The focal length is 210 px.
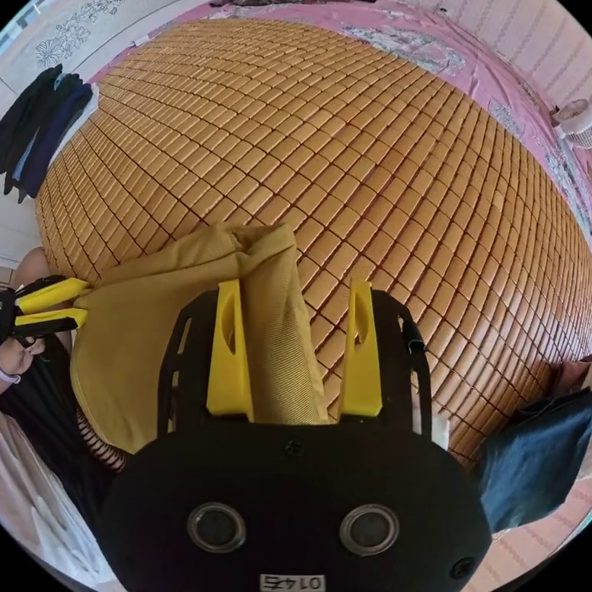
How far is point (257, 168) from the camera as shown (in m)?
0.208

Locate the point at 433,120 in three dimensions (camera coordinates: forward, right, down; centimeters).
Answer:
(20.3, 20.2, -25.0)

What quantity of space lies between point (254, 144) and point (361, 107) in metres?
0.158

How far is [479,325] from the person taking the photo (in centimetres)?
18.3

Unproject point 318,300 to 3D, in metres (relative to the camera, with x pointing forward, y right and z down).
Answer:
(0.196, 0.021, 0.004)

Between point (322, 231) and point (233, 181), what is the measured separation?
113mm

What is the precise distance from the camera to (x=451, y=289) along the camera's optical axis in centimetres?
18.9

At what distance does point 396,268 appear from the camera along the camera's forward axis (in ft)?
0.641

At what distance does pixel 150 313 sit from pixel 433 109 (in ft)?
1.547

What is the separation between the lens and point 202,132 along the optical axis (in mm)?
215

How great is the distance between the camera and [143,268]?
0.196m

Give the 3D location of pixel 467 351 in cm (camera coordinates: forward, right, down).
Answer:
(18.2, 18.4, 6.4)

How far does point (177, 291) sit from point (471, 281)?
31.4cm

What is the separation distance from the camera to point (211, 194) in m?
0.206

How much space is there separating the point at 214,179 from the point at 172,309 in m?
0.149

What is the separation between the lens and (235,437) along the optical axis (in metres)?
0.048

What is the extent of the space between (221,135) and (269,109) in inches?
2.90

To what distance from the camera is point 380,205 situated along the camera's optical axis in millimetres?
202
